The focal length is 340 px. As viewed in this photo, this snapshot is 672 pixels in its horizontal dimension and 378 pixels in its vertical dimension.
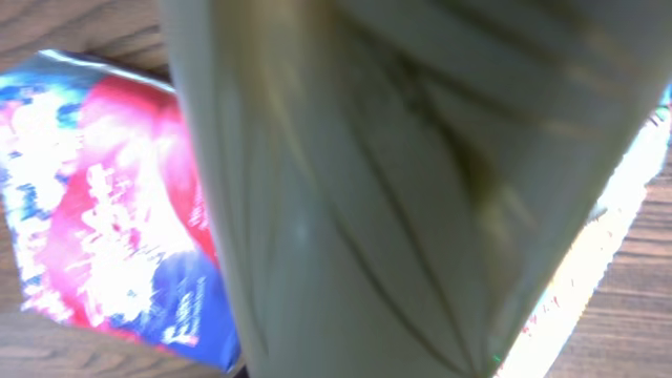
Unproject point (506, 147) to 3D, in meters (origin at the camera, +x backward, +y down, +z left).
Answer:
(-0.164, -0.021, -0.082)

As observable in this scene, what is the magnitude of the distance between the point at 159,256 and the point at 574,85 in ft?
0.65

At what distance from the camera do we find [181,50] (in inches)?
6.09

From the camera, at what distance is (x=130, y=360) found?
11.44 inches

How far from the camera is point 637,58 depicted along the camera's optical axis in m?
0.14

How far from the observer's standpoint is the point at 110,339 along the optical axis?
0.917ft

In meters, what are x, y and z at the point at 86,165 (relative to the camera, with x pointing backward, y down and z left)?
(-0.133, -0.010, 0.099)

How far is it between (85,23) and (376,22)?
13.8 cm

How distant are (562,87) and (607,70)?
0.70 inches

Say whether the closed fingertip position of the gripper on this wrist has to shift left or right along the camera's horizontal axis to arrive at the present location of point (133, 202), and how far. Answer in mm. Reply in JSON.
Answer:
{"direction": "left", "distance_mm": 81}

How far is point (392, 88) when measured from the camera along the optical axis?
154 mm

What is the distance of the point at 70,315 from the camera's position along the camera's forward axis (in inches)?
6.58

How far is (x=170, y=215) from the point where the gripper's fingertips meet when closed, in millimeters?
82

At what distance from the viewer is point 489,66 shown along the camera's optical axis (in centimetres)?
15.0

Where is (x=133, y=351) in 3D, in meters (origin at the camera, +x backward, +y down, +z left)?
(-0.283, 0.135, 0.171)

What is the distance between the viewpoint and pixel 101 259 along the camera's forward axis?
0.487 feet

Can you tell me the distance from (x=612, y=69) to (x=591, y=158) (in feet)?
0.14

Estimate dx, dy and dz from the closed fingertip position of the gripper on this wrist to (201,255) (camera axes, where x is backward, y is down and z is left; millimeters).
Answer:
(-50, -6, 58)

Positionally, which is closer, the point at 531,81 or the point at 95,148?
the point at 95,148

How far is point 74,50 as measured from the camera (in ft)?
0.55

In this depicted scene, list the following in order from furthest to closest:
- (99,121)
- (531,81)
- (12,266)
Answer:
1. (12,266)
2. (531,81)
3. (99,121)

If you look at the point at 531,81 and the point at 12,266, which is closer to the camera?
the point at 531,81

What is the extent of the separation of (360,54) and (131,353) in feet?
0.99

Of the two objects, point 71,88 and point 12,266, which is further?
point 12,266

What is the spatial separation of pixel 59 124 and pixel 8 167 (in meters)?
0.03

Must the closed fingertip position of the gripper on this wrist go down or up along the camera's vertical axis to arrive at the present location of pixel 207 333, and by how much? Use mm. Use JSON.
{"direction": "down", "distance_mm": 37}

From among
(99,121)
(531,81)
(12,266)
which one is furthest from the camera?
(12,266)
